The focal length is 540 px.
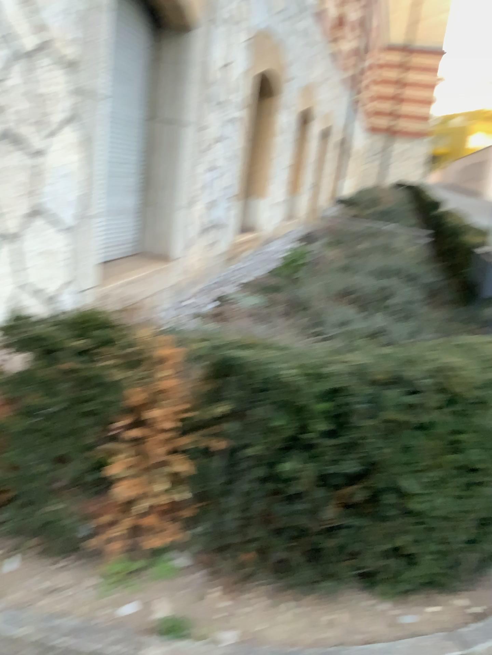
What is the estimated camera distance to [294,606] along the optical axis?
176 cm

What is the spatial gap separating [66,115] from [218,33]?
228cm

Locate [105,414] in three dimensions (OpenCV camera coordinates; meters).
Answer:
(-0.42, 0.28, 1.61)

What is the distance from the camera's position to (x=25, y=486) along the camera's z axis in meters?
1.65

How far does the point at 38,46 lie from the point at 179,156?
7.02 feet

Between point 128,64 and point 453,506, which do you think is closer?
point 453,506

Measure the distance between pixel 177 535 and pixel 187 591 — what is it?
175mm

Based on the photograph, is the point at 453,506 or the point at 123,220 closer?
the point at 453,506

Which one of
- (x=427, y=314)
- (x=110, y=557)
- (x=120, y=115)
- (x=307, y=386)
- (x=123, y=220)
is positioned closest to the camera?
(x=307, y=386)

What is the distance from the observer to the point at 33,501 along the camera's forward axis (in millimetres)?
1669

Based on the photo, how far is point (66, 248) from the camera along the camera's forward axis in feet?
9.39

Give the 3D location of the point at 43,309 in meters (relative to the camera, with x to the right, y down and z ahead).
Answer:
(-1.01, -0.05, 2.71)

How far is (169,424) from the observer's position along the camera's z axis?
5.68 ft

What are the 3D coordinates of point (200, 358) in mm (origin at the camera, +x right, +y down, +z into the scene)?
(-145, 122, 1735)

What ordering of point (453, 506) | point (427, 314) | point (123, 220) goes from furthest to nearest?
point (427, 314)
point (123, 220)
point (453, 506)

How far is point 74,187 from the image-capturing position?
281 cm

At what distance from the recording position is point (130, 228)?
4176 mm

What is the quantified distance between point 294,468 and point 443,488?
0.46 meters

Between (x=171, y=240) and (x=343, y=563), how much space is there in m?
3.33

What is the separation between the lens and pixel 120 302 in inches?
137

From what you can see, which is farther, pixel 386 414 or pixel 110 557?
pixel 110 557

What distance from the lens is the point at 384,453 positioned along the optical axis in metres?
1.60

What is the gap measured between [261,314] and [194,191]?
4.47 ft
